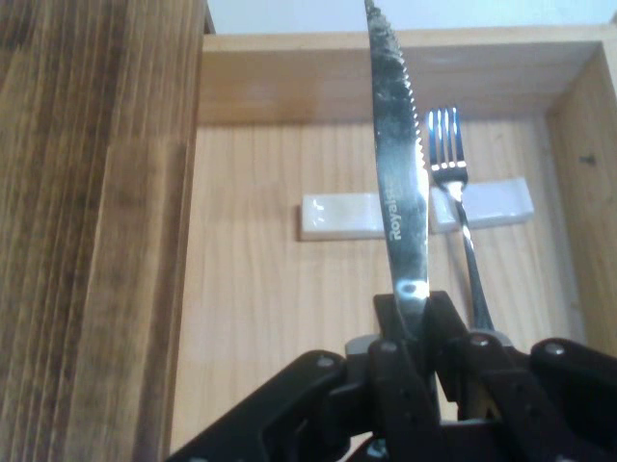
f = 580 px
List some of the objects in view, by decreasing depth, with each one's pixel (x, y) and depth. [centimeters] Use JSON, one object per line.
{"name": "wooden drawer", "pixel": [283, 118], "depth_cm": 49.2}
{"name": "silver fork", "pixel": [448, 165], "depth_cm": 44.3}
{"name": "white block", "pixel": [341, 216], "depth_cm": 43.9}

